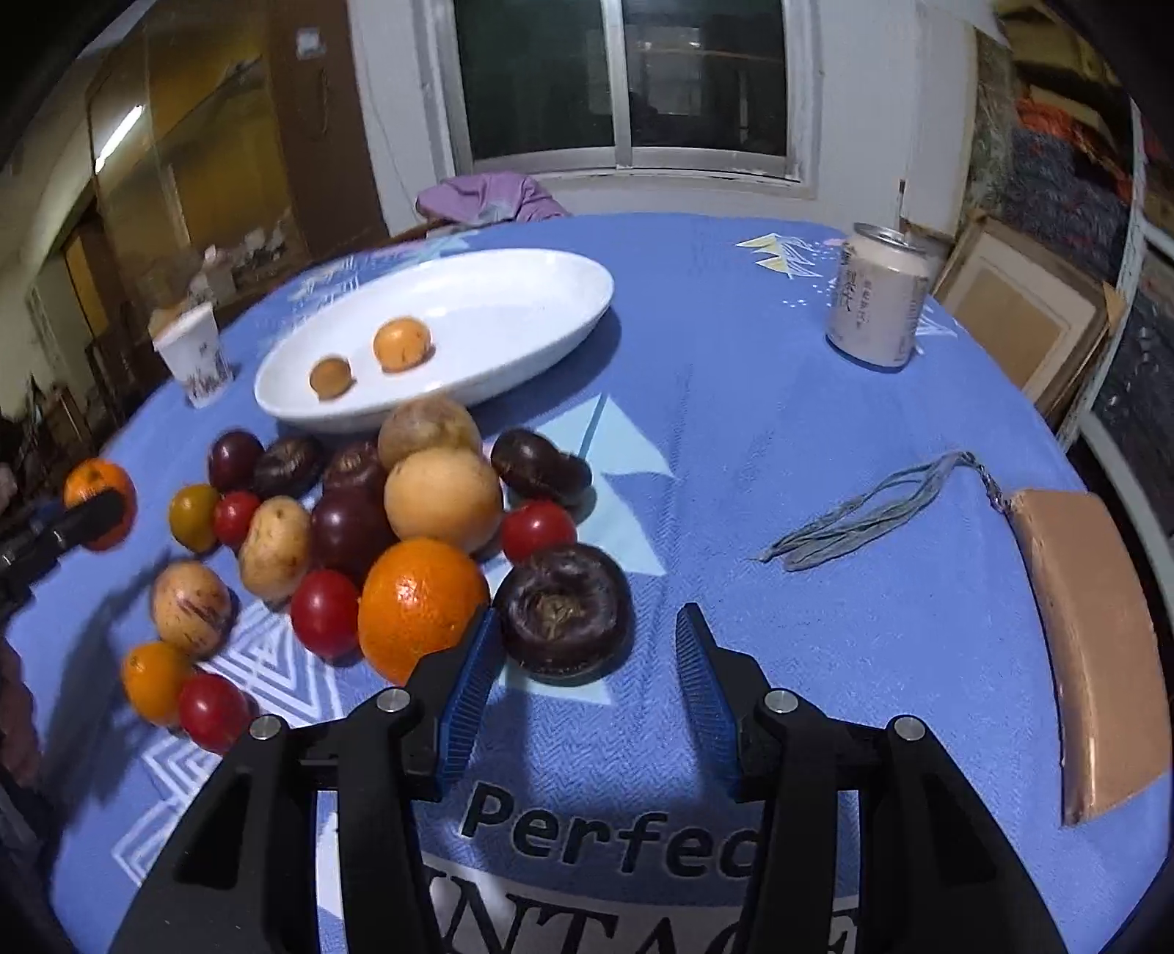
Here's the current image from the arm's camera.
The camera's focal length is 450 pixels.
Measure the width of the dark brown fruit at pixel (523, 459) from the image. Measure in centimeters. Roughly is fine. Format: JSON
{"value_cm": 2}
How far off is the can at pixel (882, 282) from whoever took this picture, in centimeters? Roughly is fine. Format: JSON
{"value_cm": 21}
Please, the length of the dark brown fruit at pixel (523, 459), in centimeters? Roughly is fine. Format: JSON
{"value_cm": 4}
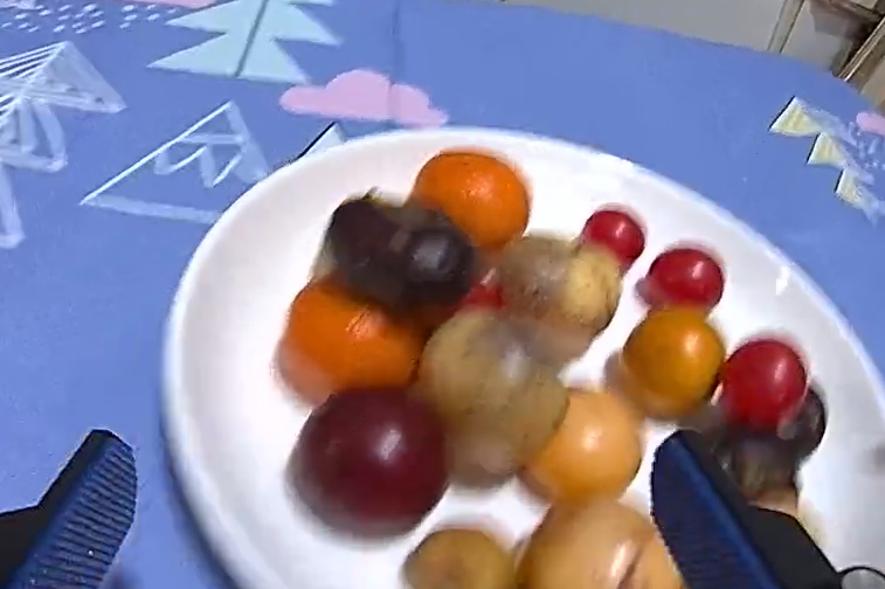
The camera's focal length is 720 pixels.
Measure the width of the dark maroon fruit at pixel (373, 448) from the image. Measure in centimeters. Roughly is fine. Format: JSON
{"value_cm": 4}
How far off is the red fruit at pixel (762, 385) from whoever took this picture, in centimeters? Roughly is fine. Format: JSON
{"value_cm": 20}
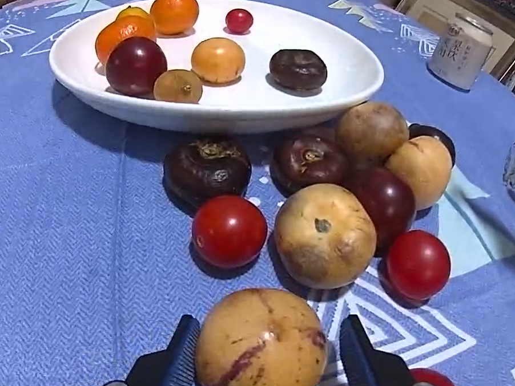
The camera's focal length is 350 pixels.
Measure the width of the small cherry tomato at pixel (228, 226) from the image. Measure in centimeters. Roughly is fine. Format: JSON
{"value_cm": 3}
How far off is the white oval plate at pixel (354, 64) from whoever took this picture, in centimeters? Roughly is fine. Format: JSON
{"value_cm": 27}
